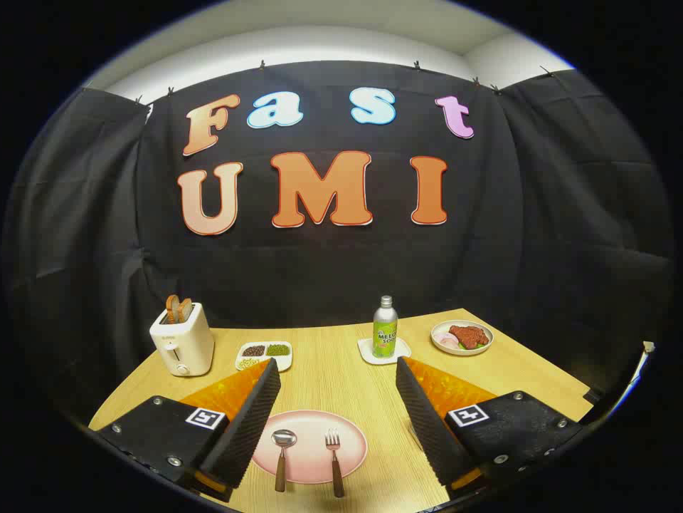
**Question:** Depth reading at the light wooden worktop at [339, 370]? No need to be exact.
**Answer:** 20 inches.

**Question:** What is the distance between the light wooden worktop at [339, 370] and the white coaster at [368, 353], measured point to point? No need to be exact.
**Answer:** 4 inches.

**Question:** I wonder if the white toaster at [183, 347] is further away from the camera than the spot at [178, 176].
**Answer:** No.

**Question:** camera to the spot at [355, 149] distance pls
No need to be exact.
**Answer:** 30 inches.

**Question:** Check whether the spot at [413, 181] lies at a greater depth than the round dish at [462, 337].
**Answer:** Yes.

